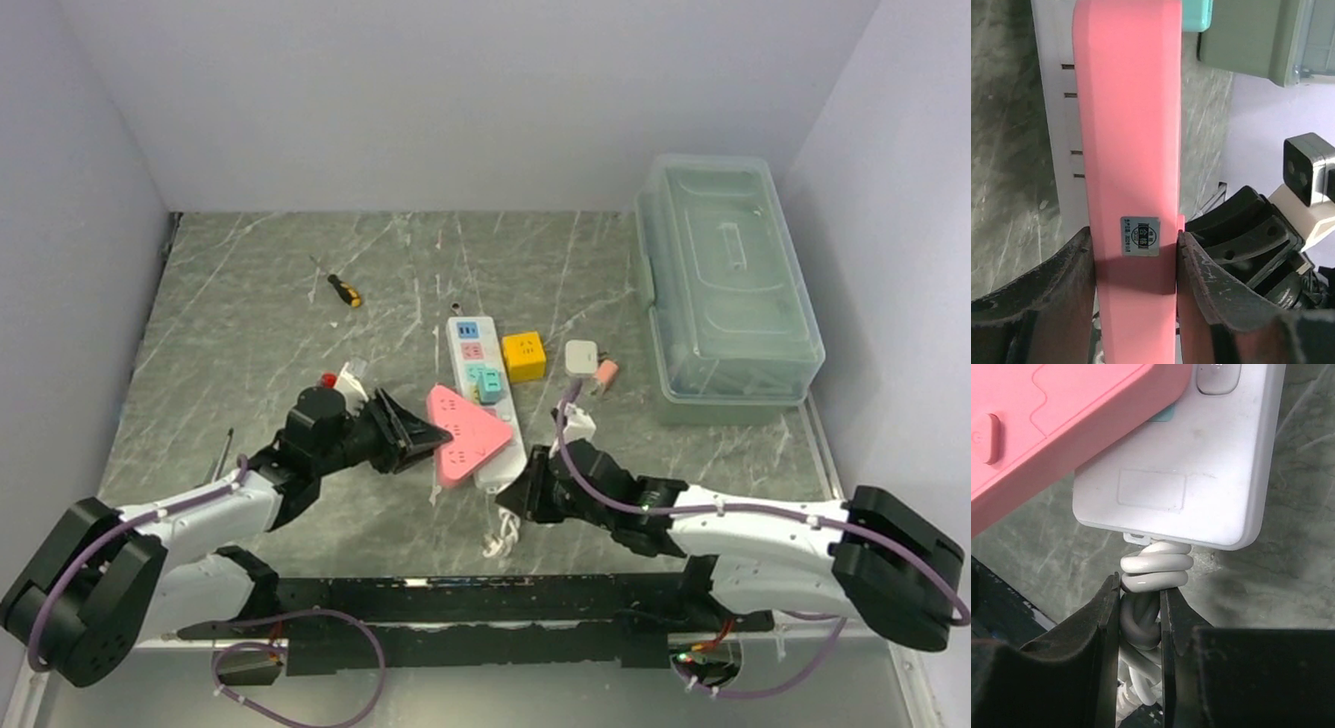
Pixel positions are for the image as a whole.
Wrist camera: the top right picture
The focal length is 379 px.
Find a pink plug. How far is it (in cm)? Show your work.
Location: (1128, 111)
Edge pixels: (1086, 182), (1180, 182)
Span in the image = 1180 − 1086 = 94 px
Actual span ≈ 3.1 cm
Distance = focal length × actual span / span in the image = 379 × 3.1 / 94 = 12.5 cm
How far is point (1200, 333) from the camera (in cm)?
7.7
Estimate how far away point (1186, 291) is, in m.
0.11
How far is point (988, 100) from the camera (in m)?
0.19
